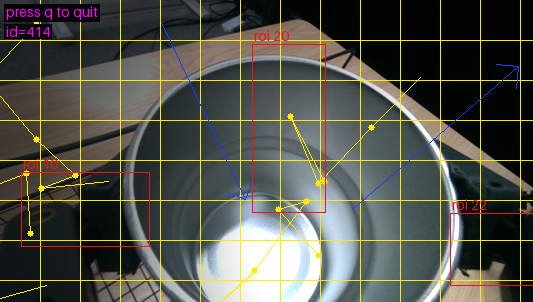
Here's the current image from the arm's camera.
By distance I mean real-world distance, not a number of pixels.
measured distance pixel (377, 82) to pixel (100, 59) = 129 centimetres
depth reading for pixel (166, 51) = 40 centimetres
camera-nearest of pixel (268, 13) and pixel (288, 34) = pixel (288, 34)
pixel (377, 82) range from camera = 48 centimetres
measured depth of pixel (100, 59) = 127 centimetres
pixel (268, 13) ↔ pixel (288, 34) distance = 116 centimetres
